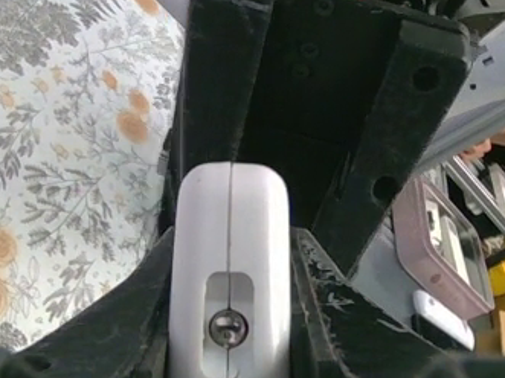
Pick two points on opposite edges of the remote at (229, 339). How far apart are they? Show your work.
True size ~ 1.6 cm
Endpoints: (168, 339), (289, 339)
Apparent size = 289 - 168 = 121 px
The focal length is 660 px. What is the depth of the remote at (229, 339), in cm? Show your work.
Distance = focal length * true size / apparent size = 660 * 1.6 / 121 = 8.7 cm
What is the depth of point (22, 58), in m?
0.596
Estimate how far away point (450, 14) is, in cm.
30.4
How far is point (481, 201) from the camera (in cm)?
132.1
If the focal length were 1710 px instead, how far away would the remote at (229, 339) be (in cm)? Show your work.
Distance = focal length * true size / apparent size = 1710 * 1.6 / 121 = 22.6 cm
